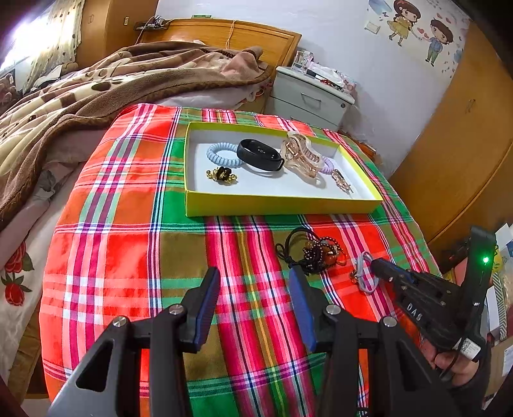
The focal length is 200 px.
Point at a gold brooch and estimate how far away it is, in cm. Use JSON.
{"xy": [221, 174], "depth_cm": 22.1}
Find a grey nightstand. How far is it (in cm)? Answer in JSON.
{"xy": [300, 97], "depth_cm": 80.6}
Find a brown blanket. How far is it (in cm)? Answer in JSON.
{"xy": [141, 72], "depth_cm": 60.3}
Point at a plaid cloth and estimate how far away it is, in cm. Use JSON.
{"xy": [127, 252], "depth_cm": 14.5}
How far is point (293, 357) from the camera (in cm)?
13.1
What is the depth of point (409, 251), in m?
0.261
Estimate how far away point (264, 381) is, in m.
0.114
